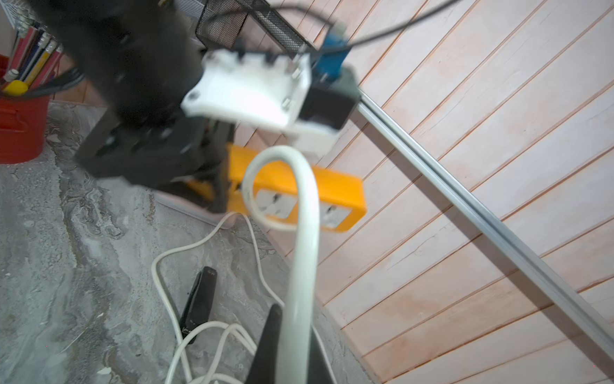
Does the camera see the spot at (533, 320) at a greater distance than the spot at (259, 62)? Reply YES or NO.
YES
how far apart the black stapler at (200, 300) and the spot at (436, 355)
487 millimeters
In this picture, how far from the camera is the black stapler at (200, 300)?
353 millimeters
camera to the spot at (429, 59) distance pls
446 millimeters
How far into the scene is the spot at (542, 268), counting from the camera?
389 millimeters
Estimate the camera's range to the spot at (436, 355).
516 millimeters
The spot at (538, 376) — depth?
450 millimeters
